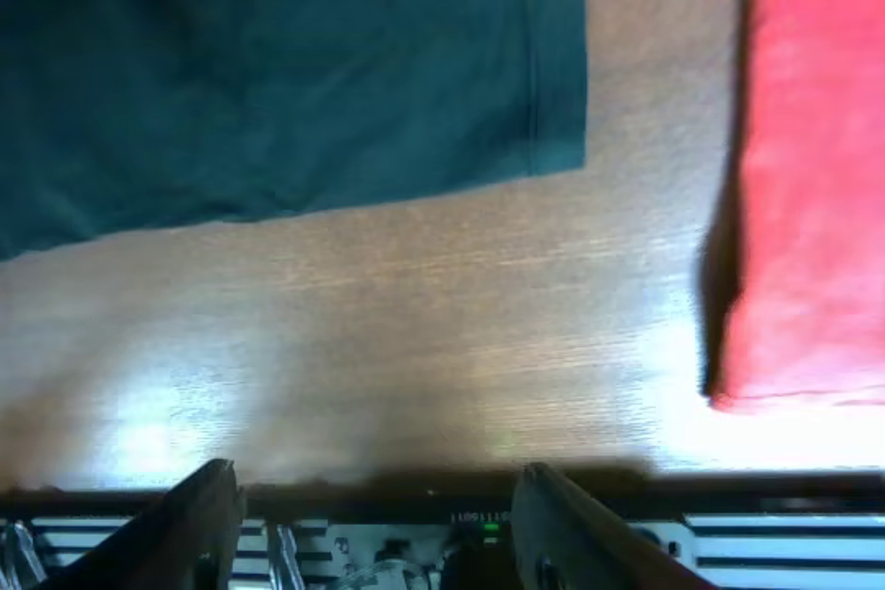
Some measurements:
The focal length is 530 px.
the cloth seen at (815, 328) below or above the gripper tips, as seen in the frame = above
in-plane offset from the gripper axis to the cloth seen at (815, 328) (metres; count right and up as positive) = 0.184, -0.034
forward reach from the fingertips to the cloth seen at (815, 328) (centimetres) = 12.4
